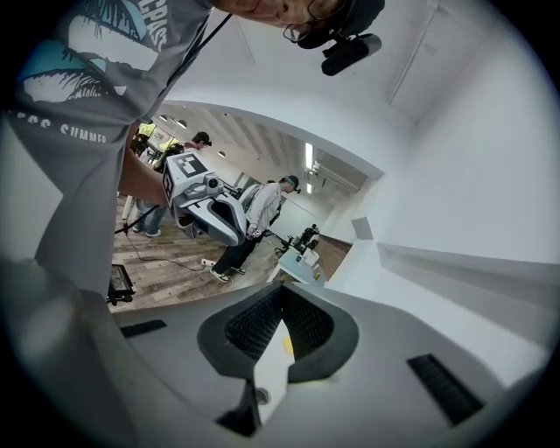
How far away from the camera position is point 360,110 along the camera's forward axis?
1143 mm

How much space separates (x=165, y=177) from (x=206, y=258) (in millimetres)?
2158

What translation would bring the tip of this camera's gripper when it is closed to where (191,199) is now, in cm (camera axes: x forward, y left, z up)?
(7.8, 13.8, 8.8)

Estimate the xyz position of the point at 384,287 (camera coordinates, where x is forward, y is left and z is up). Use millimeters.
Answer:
(744, -726, -470)

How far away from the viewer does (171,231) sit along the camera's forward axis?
1.886 meters

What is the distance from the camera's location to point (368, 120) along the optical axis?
44.11 inches

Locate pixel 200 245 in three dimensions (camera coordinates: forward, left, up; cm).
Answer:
(217.5, 148.8, -44.0)

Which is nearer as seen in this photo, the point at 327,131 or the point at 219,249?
the point at 327,131

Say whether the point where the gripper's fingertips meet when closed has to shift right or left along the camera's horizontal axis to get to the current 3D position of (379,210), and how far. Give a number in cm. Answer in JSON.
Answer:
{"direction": "right", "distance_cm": 81.8}

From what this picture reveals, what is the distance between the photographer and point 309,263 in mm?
2191

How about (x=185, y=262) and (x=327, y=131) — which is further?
(x=185, y=262)

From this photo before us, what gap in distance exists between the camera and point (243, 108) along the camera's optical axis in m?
1.397

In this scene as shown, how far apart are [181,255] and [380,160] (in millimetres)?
2717

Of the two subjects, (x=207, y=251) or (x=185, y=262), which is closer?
(x=185, y=262)

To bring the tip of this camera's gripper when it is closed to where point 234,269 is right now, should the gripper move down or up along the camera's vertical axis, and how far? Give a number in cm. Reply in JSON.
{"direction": "down", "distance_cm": 76.2}

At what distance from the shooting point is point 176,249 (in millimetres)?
1620

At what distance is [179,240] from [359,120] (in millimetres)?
3029

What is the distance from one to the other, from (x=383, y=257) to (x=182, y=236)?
2.821m

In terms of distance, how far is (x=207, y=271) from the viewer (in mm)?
1700

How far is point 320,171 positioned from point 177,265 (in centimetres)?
358.5

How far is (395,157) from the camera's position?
1.050 metres

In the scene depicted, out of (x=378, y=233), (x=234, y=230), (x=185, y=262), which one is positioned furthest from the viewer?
(x=185, y=262)

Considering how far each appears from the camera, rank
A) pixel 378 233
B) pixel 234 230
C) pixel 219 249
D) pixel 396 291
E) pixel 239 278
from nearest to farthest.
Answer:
pixel 234 230 → pixel 396 291 → pixel 378 233 → pixel 239 278 → pixel 219 249

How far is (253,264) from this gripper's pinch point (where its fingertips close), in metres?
2.897

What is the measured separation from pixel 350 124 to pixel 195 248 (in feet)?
9.222

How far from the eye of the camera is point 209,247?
7.598 feet

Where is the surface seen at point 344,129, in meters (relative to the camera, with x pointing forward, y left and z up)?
(1.163, -0.656, 0.970)
